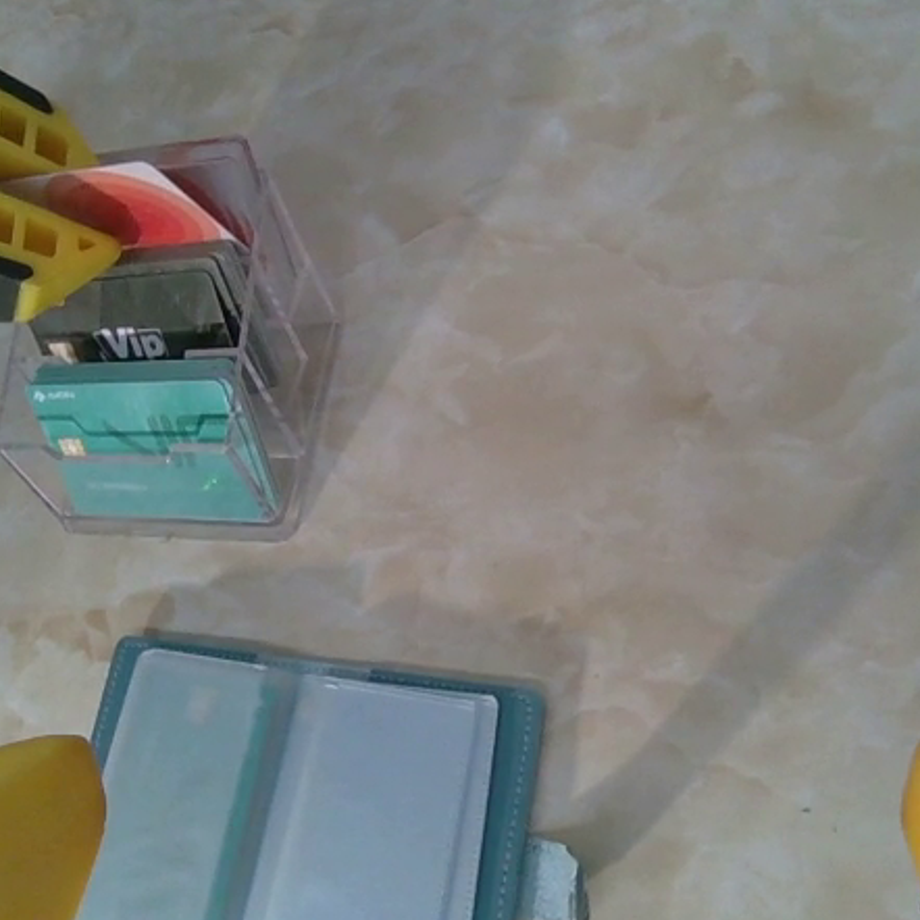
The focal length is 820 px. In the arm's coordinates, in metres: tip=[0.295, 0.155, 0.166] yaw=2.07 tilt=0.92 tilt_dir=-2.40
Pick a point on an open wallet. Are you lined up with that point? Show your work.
Open wallet: pixel (313, 814)
Going straight down, the gripper lands at: (668, 816)
Gap right in the picture ≈ -0.106 m
Gap up in the picture ≈ 0.002 m
Picture right, in the arm's axes = (cos(yaw), sin(yaw)) = (cos(2.07), sin(2.07)) = (-0.479, 0.878)
Picture up, in the arm's axes = (-sin(yaw), cos(yaw)) = (-0.878, -0.479)
Move = gap right · picture right + gap up · picture up = -0.106 · (-0.479, 0.878) + 0.002 · (-0.878, -0.479) = (0.049, -0.094) m
Goal = tip + move = (0.295, 0.155) + (0.049, -0.094) = (0.344, 0.061) m
Length of the move = √(0.049² + (-0.094)²) = 0.106 m
Lined up (within 0.02 m)? 0.106 ≥ 0.02, so no
